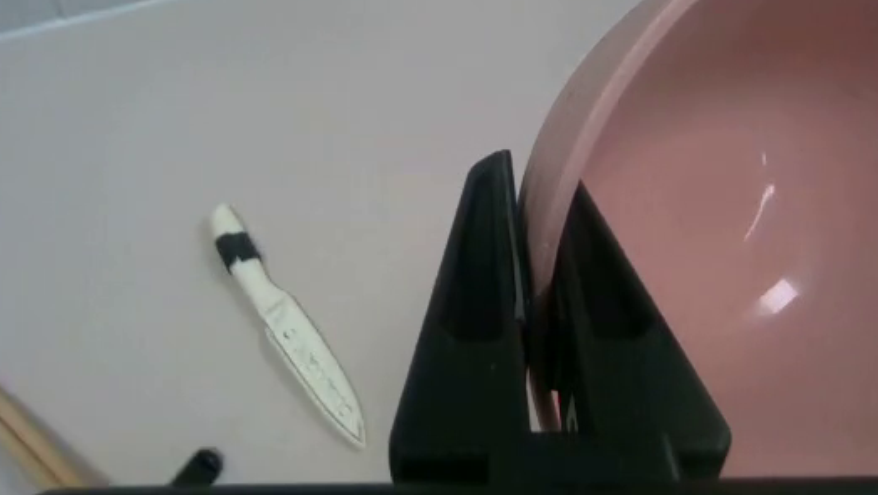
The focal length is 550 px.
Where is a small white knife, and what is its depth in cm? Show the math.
Position in the image: (289, 333)
Opposite edges: (271, 340), (306, 315)
Span in the image = √((306 − 271)² + (340 − 315)²) = 43 px
Physical span ≈ 2.7 cm
Depth = focal length × physical span / span in the image = 550 × 2.7 / 43 = 34.5 cm
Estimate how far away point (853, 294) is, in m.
0.155
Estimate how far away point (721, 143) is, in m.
0.150
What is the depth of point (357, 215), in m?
0.436
